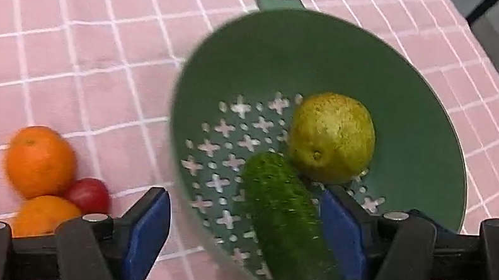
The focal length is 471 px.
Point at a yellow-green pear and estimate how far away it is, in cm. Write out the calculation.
Pixel: (333, 138)
Edges: (322, 182), (343, 94)
Size in the image = sqrt((343 - 322)^2 + (182 - 94)^2) = 90 px
Actual size ≈ 6.0 cm
Distance from the camera = focal length * actual size / size in the image = 471 * 6.0 / 90 = 31.4 cm
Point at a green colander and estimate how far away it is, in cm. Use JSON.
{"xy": [405, 68], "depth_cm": 32.2}
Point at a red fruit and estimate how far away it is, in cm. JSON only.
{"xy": [89, 196], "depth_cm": 26.0}
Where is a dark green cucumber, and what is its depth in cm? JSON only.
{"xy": [293, 225], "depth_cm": 21.9}
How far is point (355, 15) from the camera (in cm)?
45.8
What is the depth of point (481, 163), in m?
0.407
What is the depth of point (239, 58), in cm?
31.6
